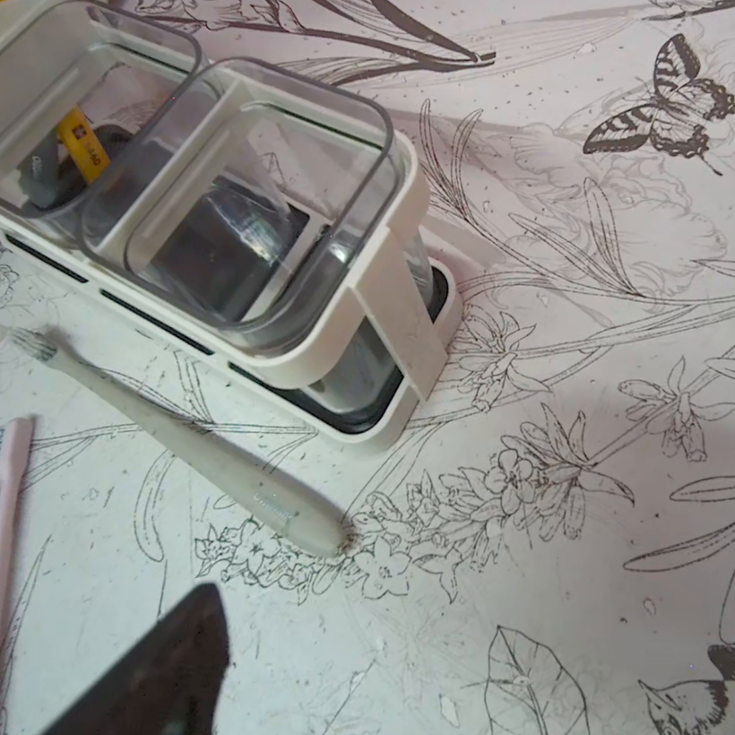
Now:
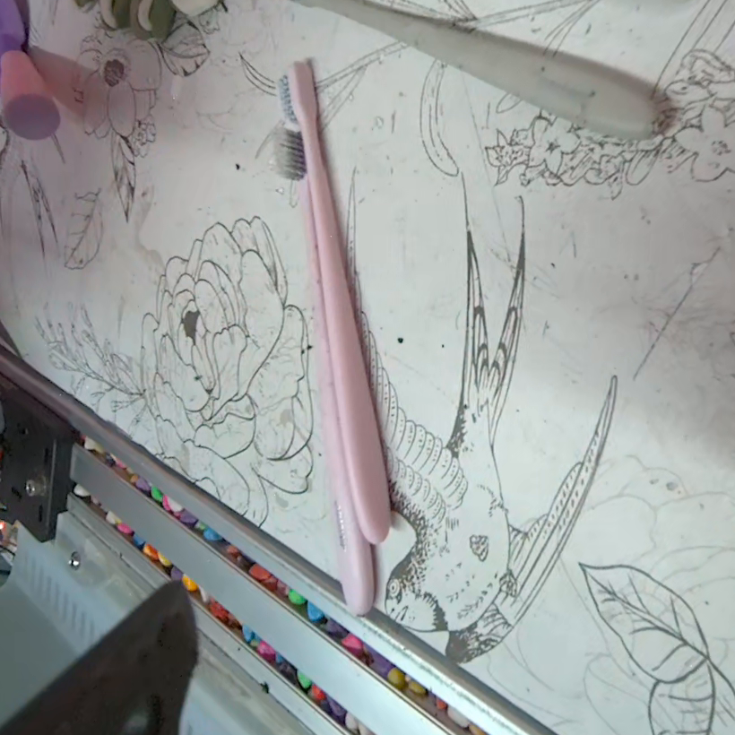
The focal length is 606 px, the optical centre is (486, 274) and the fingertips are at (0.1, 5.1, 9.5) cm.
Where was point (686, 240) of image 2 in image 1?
[351, 650]
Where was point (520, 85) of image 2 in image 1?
[239, 492]
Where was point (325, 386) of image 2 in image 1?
out of view
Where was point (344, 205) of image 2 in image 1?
[23, 575]
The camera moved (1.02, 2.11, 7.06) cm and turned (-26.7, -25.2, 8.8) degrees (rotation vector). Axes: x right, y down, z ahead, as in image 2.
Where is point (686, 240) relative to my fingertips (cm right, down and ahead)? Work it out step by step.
In image 1: (351, 650)
Lens distortion: small, but non-square pixels can throw off triangulation
Estimated depth ≈ 17.4 cm
Right of the camera = (x - centre x) * depth / focal length = (686 - 486) * 17.4 / 606 = 5.7 cm
Down from the camera = (y - centre y) * depth / focal length = (240 - 274) * 17.4 / 606 = -1.0 cm
From the fingertips = (right, down, depth) - fingertips = (5.7, -1.0, 17.4) - (0.1, 5.1, 9.5) = (5.6, -6.1, 7.9) cm
Would the fingertips close on that exact spot? no
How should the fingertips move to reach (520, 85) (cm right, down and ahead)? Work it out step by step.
In image 1: (239, 492)
Lens distortion: small, but non-square pixels can throw off triangulation
Estimated depth ≈ 19.6 cm
Right of the camera ≈ 1.1 cm
Down from the camera ≈ -5.7 cm
From the fingertips = (right, down, depth) - fingertips = (1.1, -5.7, 19.6) - (0.1, 5.1, 9.5) = (1.0, -10.8, 10.1) cm
Would the fingertips close on that exact spot? no
